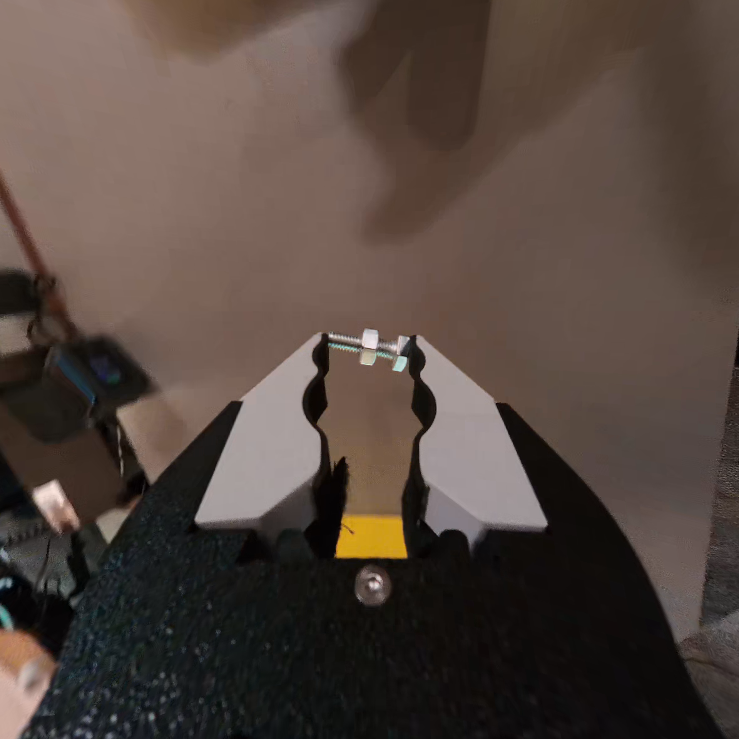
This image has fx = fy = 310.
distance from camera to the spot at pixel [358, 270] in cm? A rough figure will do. about 24cm
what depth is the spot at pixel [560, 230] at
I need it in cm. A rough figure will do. about 19cm
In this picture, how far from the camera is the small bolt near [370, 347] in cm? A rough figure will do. about 14cm
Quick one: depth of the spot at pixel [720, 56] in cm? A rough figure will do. about 15cm
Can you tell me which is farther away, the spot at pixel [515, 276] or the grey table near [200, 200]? the grey table near [200, 200]
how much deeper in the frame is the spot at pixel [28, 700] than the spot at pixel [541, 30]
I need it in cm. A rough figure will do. about 14cm
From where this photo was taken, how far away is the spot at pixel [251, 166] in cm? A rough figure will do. about 23cm
